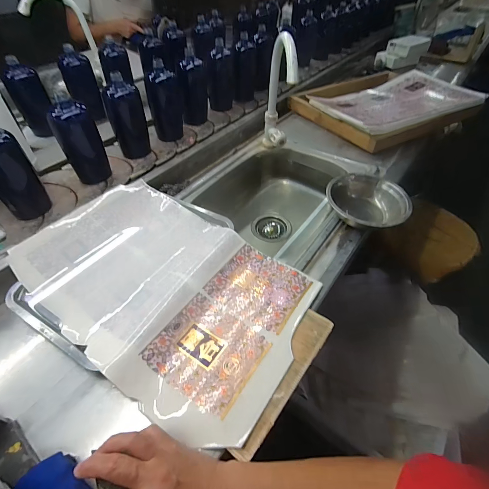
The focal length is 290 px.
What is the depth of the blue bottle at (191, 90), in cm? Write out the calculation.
Opposite edges: (188, 46), (198, 125)
Actual size ≈ 22.9 cm
Size in pixels = √((198 − 188)² + (125 − 46)²) = 80 px
Depth = focal length × actual size / size in pixels = 290 × 22.9 / 80 = 83.0 cm
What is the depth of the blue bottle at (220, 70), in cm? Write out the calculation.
Opposite edges: (219, 37), (221, 112)
Actual size ≈ 23.2 cm
Size in pixels = √((221 − 219)² + (112 − 37)²) = 75 px
Depth = focal length × actual size / size in pixels = 290 × 23.2 / 75 = 89.7 cm
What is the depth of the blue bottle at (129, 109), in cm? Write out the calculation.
Opposite edges: (113, 71), (137, 159)
Actual size ≈ 22.5 cm
Size in pixels = √((137 − 113)² + (159 − 71)²) = 91 px
Depth = focal length × actual size / size in pixels = 290 × 22.5 / 91 = 71.7 cm
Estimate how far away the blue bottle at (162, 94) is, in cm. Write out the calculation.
Opposite edges: (157, 57), (172, 142)
Actual size ≈ 23.0 cm
Size in pixels = √((172 − 157)² + (142 − 57)²) = 86 px
Depth = focal length × actual size / size in pixels = 290 × 23.0 / 86 = 77.6 cm
